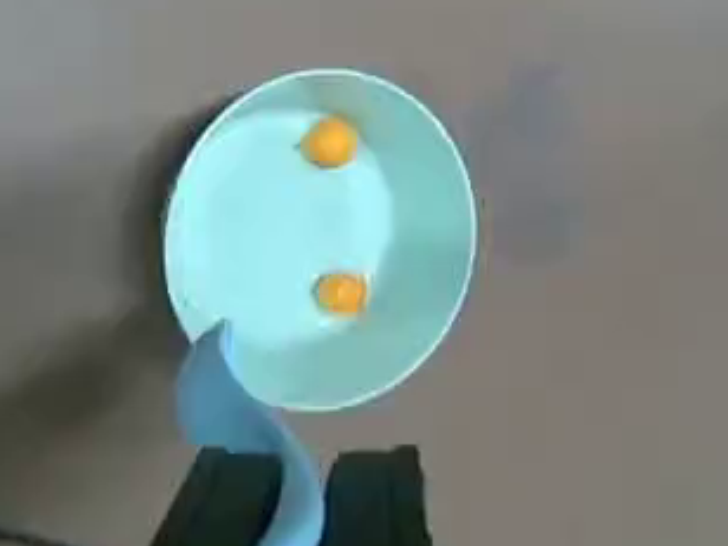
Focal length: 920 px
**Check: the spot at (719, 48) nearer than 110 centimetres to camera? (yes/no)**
yes

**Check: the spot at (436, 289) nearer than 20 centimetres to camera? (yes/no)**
no

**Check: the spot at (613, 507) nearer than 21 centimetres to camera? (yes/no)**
no

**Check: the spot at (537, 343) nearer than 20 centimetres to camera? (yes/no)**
no

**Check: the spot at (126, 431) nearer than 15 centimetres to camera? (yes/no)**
no

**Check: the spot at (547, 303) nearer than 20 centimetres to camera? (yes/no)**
no

